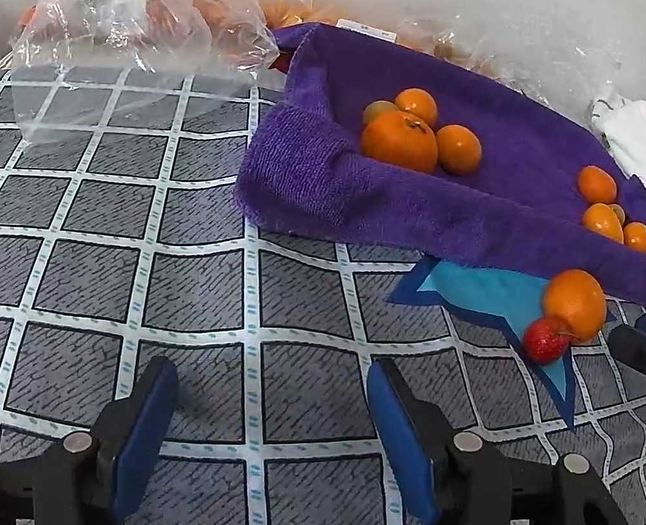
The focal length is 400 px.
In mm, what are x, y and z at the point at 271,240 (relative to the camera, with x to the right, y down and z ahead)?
(-21, -9, 159)

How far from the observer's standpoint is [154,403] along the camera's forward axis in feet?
0.28

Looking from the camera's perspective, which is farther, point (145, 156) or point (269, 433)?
point (145, 156)

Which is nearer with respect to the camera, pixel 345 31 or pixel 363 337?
pixel 363 337

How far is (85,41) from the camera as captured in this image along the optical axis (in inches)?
7.65

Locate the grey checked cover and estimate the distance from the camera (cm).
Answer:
(55, 236), 13.3 cm

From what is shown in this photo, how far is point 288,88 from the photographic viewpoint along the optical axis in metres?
0.19

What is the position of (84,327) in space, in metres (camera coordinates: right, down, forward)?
(-0.080, 0.023, 0.115)

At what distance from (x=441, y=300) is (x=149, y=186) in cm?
14.3

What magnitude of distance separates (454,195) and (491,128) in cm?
20.2

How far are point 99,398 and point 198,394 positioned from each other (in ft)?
0.11

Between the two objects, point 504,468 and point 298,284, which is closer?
point 504,468

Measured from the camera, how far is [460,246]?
18.4 cm

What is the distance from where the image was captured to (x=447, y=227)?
0.582 ft

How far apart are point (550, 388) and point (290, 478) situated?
5.11 inches

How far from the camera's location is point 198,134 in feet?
0.65

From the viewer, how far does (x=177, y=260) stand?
0.478 ft

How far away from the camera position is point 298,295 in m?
0.15
